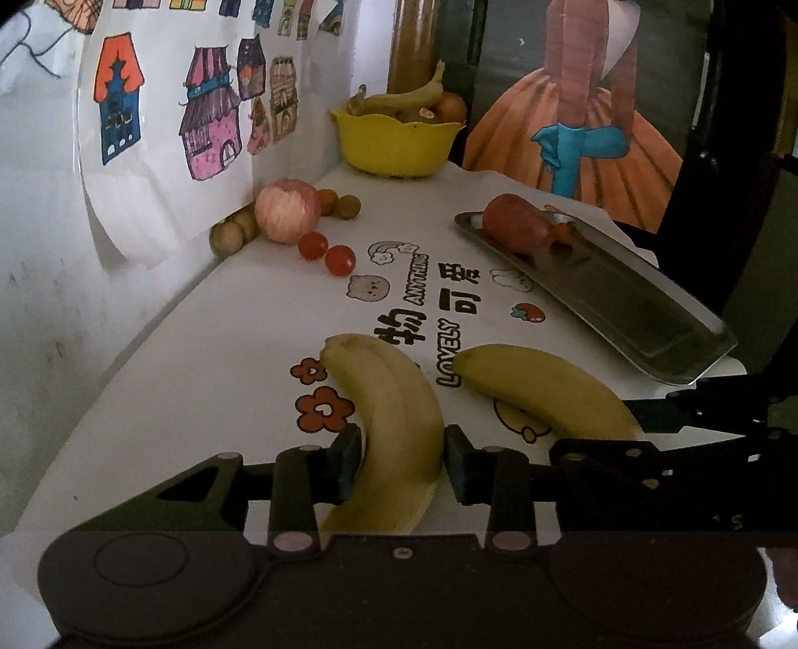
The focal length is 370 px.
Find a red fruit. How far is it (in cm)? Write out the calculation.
Pixel: (339, 260)
Endpoints: (324, 260), (355, 260)
Span in pixels = 355 - 324 = 31 px
True span ~ 2.5 cm
Distance from the camera = focal length * true span / span in pixels = 370 * 2.5 / 31 = 29.8 cm
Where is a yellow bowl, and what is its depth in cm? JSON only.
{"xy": [380, 145], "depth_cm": 48.2}
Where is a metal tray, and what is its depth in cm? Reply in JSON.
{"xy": [649, 318], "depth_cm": 30.6}
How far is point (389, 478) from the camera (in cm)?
12.8
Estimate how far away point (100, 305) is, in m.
0.174
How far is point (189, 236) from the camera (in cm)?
23.2
